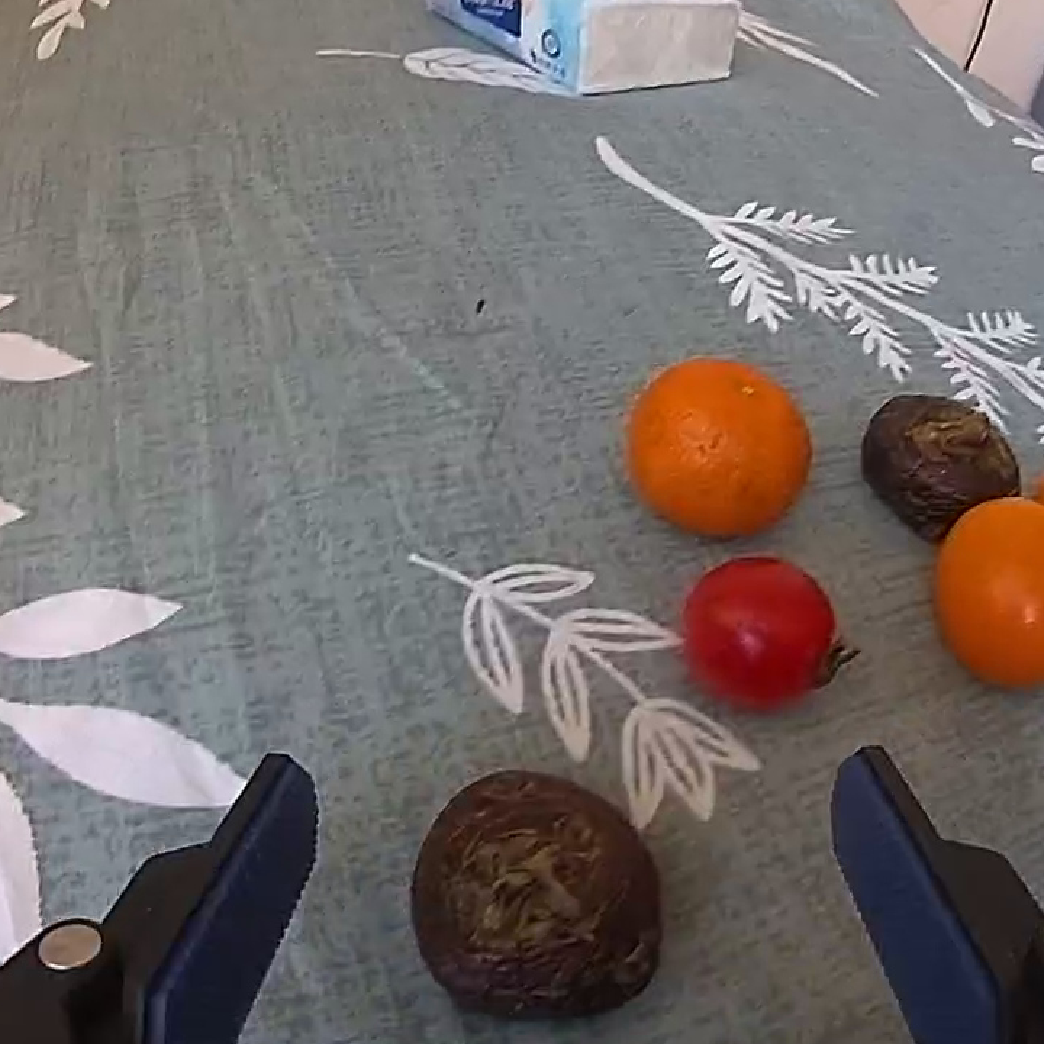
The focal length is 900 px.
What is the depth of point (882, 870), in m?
0.095
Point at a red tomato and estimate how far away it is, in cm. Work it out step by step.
Location: (756, 624)
Edge pixels: (689, 666), (827, 597)
Size in pixels = √((827 − 689)² + (666 − 597)²) = 154 px
True size ≈ 2.9 cm
Depth = focal length × true size ÷ size in pixels = 900 × 2.9 ÷ 154 = 16.9 cm
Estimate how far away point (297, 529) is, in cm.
17.7
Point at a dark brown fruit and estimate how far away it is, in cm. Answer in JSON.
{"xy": [538, 899], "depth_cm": 11.9}
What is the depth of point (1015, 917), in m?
0.077
